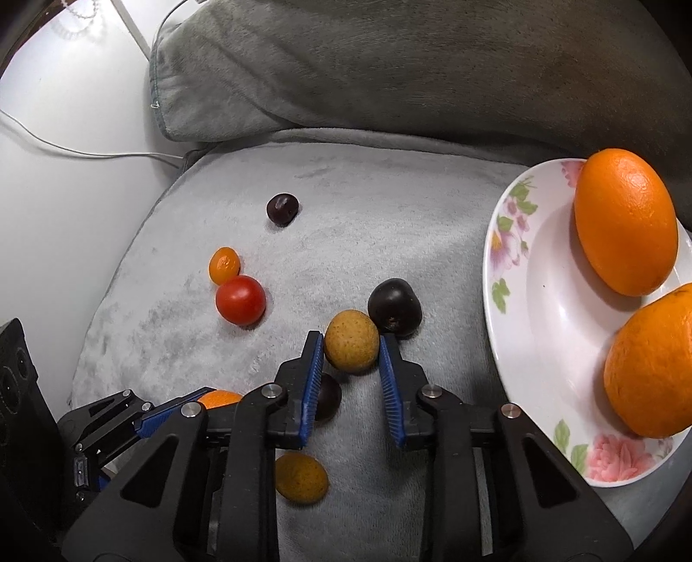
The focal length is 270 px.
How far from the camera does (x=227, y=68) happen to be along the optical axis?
0.195m

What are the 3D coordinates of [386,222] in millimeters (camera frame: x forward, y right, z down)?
(164, 25, -32)

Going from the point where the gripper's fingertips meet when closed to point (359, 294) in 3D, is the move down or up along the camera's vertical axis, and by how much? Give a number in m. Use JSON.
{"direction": "up", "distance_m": 0.025}

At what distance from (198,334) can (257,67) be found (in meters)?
0.235

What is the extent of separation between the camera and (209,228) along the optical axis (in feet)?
0.729

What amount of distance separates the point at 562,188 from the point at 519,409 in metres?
0.126

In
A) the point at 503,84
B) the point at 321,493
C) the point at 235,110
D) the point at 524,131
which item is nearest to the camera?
the point at 321,493

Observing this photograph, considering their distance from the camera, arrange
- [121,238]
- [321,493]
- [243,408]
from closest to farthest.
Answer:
[243,408] → [321,493] → [121,238]

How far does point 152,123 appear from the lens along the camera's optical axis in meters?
0.256

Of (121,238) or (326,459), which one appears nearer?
(326,459)

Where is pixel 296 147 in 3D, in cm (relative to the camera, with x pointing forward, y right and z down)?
(24.4, -5.2, -12.6)

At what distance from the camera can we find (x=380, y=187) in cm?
18.1

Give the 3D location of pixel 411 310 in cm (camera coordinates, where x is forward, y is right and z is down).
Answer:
(11.4, 2.8, 1.7)

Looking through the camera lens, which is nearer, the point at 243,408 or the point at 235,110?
the point at 243,408

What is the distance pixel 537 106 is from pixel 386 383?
0.181 m

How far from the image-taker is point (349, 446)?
0.106m

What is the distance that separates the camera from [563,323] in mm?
98

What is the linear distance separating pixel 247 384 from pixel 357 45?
0.753 feet

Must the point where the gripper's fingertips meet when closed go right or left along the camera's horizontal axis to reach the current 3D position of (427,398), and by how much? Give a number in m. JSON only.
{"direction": "right", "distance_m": 0.024}

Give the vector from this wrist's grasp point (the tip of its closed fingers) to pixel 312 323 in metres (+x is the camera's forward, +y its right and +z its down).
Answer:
(0.016, -0.020, -0.008)

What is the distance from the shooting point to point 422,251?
5.77 inches

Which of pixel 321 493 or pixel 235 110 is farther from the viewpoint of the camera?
pixel 235 110

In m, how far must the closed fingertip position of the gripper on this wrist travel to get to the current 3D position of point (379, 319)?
0.023

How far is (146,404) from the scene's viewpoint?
11.1 cm

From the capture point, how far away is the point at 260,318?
158mm

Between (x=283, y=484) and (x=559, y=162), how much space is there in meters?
0.224

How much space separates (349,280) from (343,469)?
102 mm
